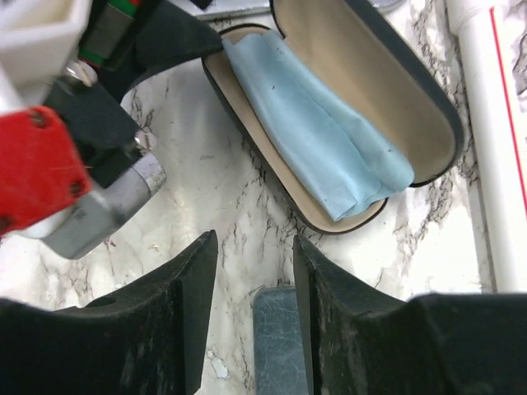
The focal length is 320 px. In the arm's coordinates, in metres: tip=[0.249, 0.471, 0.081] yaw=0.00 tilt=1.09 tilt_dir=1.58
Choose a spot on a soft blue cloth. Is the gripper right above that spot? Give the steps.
Soft blue cloth: pixel (344, 162)
Spot straight below the gripper: (259, 251)
Gap right in the picture ≈ 0.050 m
Gap up in the picture ≈ 0.047 m
Picture right, in the arm's axes = (cos(yaw), sin(yaw)) = (cos(0.00), sin(0.00)) = (1.000, 0.000)
Picture up, in the arm's axes = (-sin(yaw), cos(yaw)) = (0.000, 1.000)
Move = gap right × picture right + gap up × picture up = 0.050 × (1.000, 0.000) + 0.047 × (0.000, 1.000) = (0.050, 0.047) m
Target = tip + move = (0.249, 0.471) + (0.050, 0.047) = (0.299, 0.518) m
Length of the move = √(0.050² + 0.047²) = 0.069 m
Lined up (within 0.02 m)? 0.069 ≥ 0.02, so no
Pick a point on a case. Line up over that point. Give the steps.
Case: pixel (342, 39)
Spot straight below the gripper: (259, 251)
Gap right in the picture ≈ 0.050 m
Gap up in the picture ≈ 0.112 m
Picture right, in the arm's axes = (cos(yaw), sin(yaw)) = (cos(0.00), sin(0.00)) = (1.000, 0.000)
Picture up, in the arm's axes = (-sin(yaw), cos(yaw)) = (0.000, 1.000)
Move = gap right × picture right + gap up × picture up = 0.050 × (1.000, 0.000) + 0.112 × (0.000, 1.000) = (0.050, 0.112) m
Target = tip + move = (0.249, 0.471) + (0.050, 0.112) = (0.299, 0.583) m
Length of the move = √(0.050² + 0.112²) = 0.123 m
Lined up before the move (within 0.02 m)? 0.123 ≥ 0.02, so no
